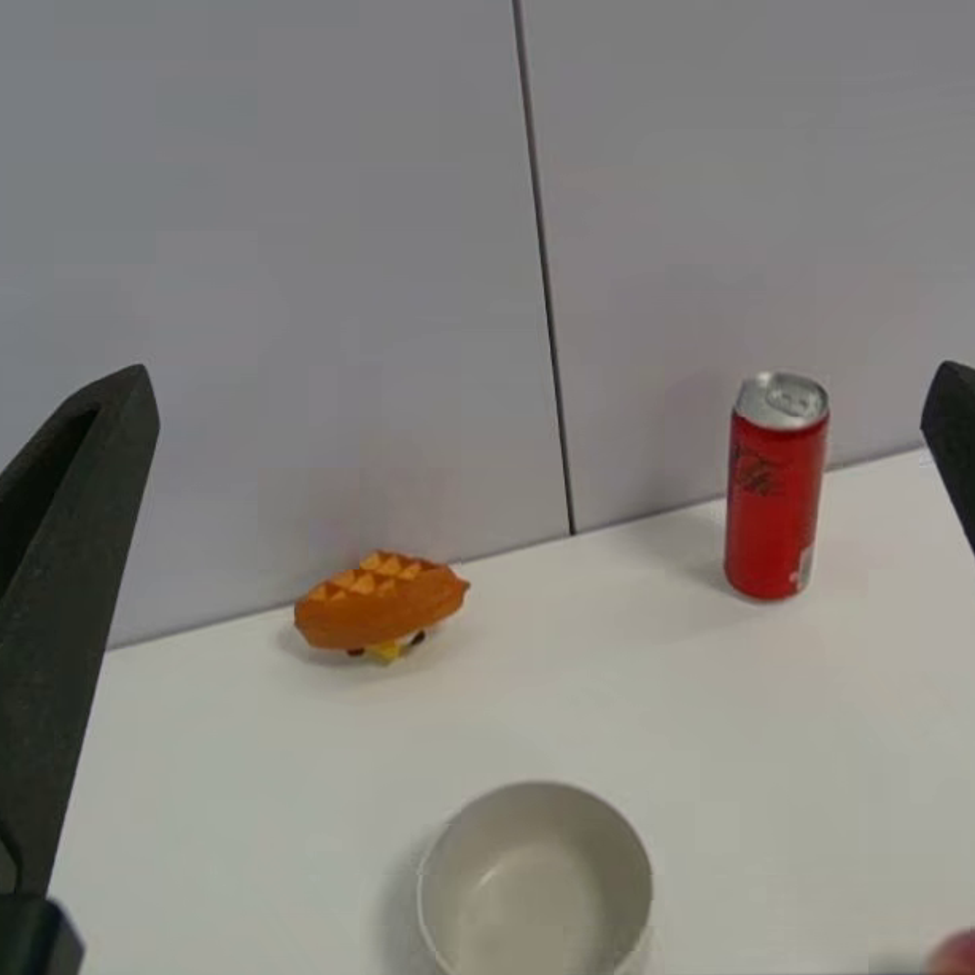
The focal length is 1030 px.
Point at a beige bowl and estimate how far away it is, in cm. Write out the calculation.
Location: (535, 869)
Opposite edges: (419, 881), (652, 881)
Apparent size = 652 − 419 = 233 px
True size ≈ 11.4 cm
Distance from the camera = focal length × true size / apparent size = 1030 × 11.4 / 233 = 50.4 cm
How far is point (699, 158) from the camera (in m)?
0.600
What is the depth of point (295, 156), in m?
0.548
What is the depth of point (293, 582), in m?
0.727
